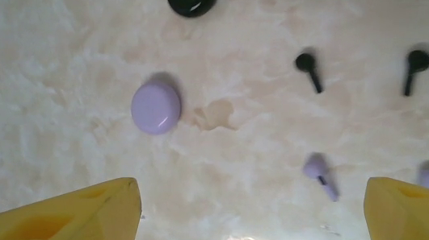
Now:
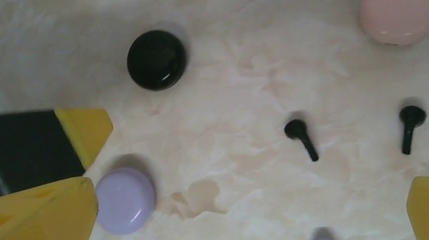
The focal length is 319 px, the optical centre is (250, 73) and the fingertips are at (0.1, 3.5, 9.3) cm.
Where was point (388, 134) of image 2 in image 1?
[392, 75]
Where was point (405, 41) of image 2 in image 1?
out of view
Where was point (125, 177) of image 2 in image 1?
[158, 89]
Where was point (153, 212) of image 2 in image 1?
[178, 121]
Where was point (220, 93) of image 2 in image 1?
[244, 24]
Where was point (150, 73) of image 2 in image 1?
[184, 3]
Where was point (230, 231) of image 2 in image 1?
[238, 145]
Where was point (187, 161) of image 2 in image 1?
[210, 82]
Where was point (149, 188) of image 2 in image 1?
[176, 101]
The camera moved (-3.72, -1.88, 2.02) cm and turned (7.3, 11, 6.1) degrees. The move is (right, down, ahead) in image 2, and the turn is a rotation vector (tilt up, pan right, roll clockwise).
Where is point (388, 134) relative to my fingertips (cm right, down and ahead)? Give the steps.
Same point in image 1: (392, 75)
Lens distortion: small
Without the rotation = (392, 75) rotated by (-7.3, -11, -6.1) degrees = (326, 103)
Parallax in x = 326 - 388 = -62 px
Pixels from centre = 326 - 250 = 76 px
Depth = (focal length * move right - pixels from centre * move ahead) / parallax = (319 * (-3.72) - 76 * 2.02) / (-62) = (-1186.68 - 153.52) / (-62) = -1340.2 / (-62) = 21.6 cm
Right of the camera = (x - centre x) * depth / focal length = (388 - 250) * 21.6 / 319 = 9.3 cm
Down from the camera = (y - centre y) * depth / focal length = (134 - 73) * 21.6 / 319 = 4.1 cm
From the fingertips = (right, down, depth) - fingertips = (9.3, 4.1, 21.6) - (0.1, 3.5, 9.3) = (9.2, 0.6, 12.3) cm
If I closed now, would that point be between the fingertips? no
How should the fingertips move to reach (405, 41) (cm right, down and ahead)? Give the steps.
Same point in image 1: out of view, so can't triangulate
Depth ≈ 21.1 cm
Right of the camera = (x - centre x) * depth / focal length = (405 - 250) * 21.1 / 319 = 10.3 cm
Down from the camera = (y - centre y) * depth / focal length = (41 - 73) * 21.1 / 319 = -2.1 cm
From the fingertips = (right, down, depth) - fingertips = (10.3, -2.1, 21.1) - (0.1, 3.5, 9.3) = (10.2, -5.6, 11.8) cm
If I closed now, would that point be between the fingertips? no
